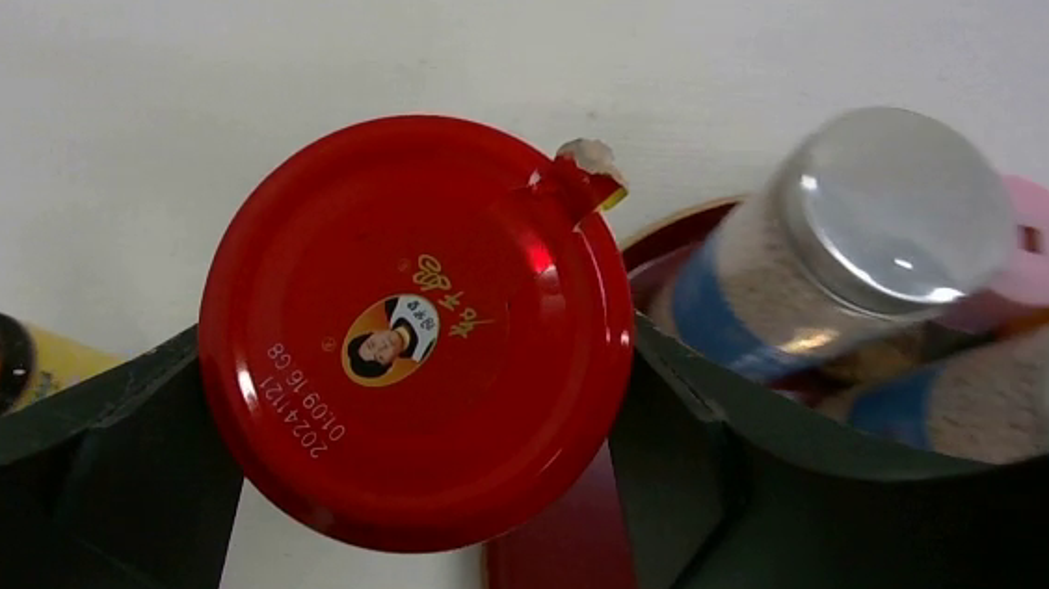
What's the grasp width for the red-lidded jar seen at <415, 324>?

2.5in.

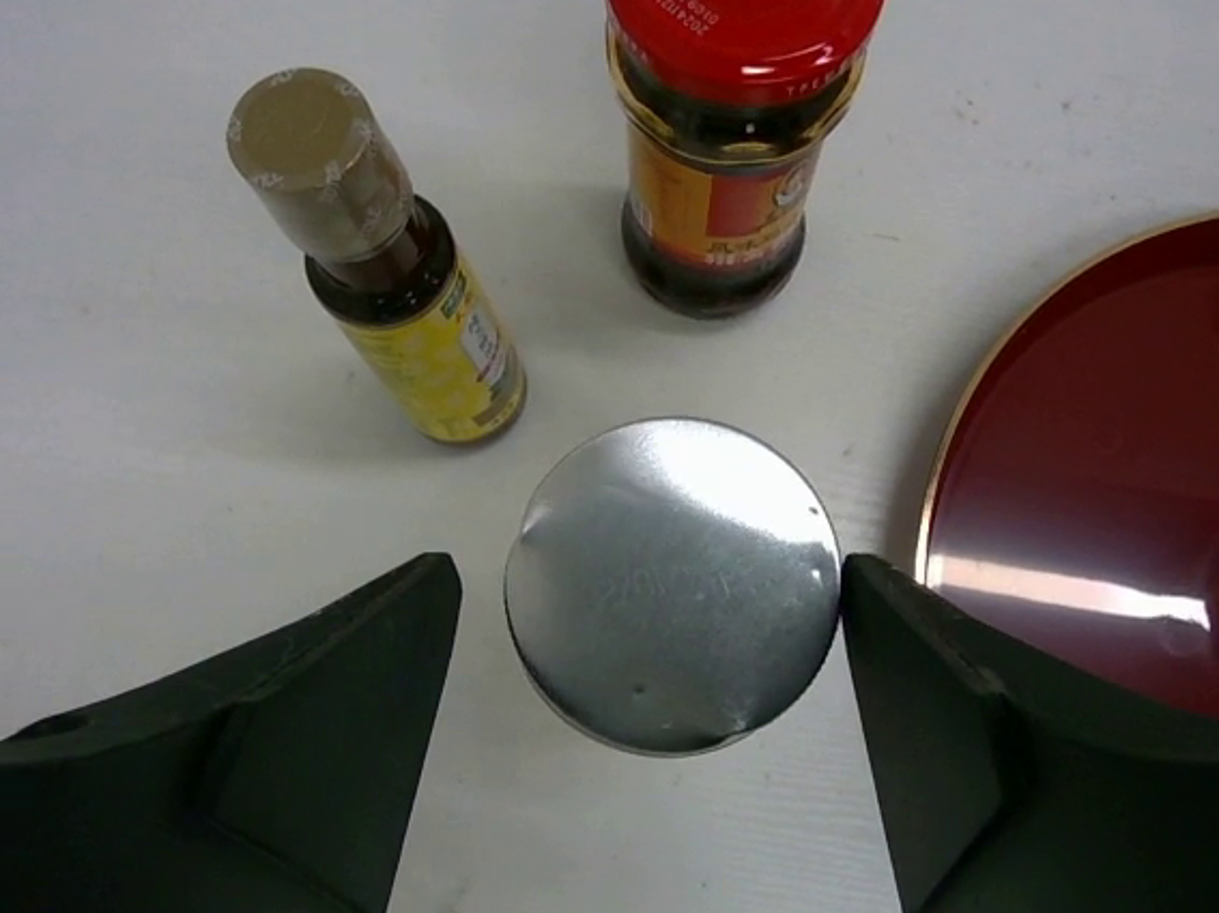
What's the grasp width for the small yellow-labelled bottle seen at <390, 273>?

1.4in.

